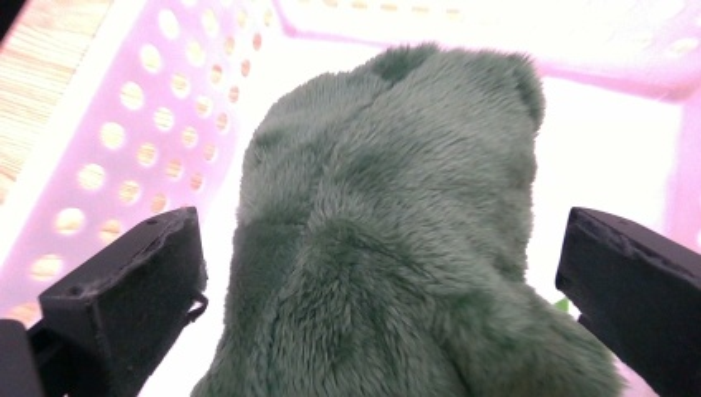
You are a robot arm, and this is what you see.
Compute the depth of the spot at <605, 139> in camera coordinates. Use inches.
The camera is separated from the spot at <605, 139> by 6.1 in.
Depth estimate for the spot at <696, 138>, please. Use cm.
The spot at <696, 138> sits 14.0 cm from the camera.
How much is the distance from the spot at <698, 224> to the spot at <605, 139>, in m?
Taking depth into account, the spot at <698, 224> and the spot at <605, 139> are 0.046 m apart.
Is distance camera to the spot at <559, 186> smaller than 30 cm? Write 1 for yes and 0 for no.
1
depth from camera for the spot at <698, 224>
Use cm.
From where the picture was taken, the spot at <698, 224> is about 12.9 cm away.
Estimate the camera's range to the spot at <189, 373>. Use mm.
Seen from the camera, the spot at <189, 373> lies at a depth of 157 mm.
